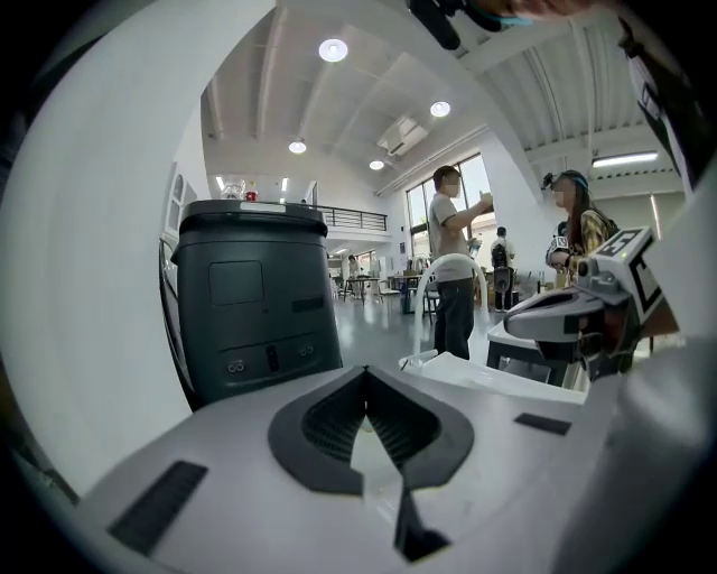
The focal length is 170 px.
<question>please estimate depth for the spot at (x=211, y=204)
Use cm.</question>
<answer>~32.9 centimeters</answer>
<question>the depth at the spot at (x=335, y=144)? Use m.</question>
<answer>~4.435 meters</answer>
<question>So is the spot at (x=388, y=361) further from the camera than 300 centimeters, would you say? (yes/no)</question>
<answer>no</answer>
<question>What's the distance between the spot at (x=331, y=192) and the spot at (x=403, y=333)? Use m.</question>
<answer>~5.221 meters</answer>
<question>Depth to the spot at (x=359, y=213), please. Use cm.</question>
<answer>~596.0 centimeters</answer>
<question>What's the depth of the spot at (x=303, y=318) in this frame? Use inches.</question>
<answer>~21.3 inches</answer>
